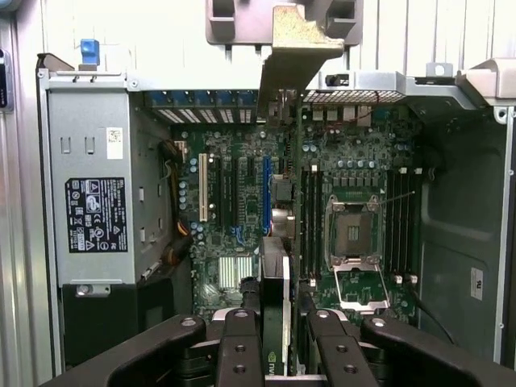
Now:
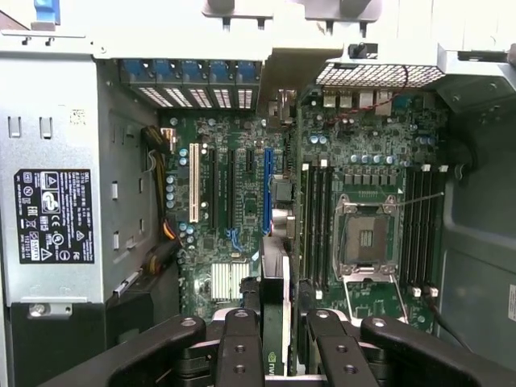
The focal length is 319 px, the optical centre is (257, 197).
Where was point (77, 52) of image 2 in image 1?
[114, 86]
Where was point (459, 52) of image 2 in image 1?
[416, 78]
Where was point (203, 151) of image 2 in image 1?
[210, 160]
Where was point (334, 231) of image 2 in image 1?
[325, 227]
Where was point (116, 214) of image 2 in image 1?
[142, 213]
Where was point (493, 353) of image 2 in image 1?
[459, 327]
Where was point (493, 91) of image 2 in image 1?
[448, 107]
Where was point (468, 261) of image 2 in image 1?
[440, 250]
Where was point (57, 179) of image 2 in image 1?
[98, 185]
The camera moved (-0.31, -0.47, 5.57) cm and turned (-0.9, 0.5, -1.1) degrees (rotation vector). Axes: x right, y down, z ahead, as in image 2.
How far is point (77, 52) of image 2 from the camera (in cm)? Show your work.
Match in image 1: (114, 86)
Lens distortion: small
With the camera's turn undone = (114, 86) rotated by (0.9, -0.5, 1.1) degrees = (112, 77)
Shift in x = 112 - 77 = 35 px
Pixels from centre = 112 - 257 = -145 px
Depth = (focal length × move right - pixels from centre × move ahead) / shift = (319 × (-0.31) - (-145) × 5.57) / 35 = (-98.89 - (-807.65)) / 35 = 708.76 / 35 = 20.3 cm
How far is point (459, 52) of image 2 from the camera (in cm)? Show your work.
Match in image 1: (416, 78)
Lens distortion: small
With the camera's turn undone = (416, 78) rotated by (0.9, -0.5, 1.1) degrees = (416, 76)
Shift in x = 416 - 459 = -43 px
Pixels from centre = 416 - 257 = 159 px
Depth = (focal length × move right - pixels from centre × move ahead) / shift = (319 × (-0.31) - 159 × 5.57) / (-43) = (-98.89 - 885.63) / (-43) = -984.52 / (-43) = 22.9 cm
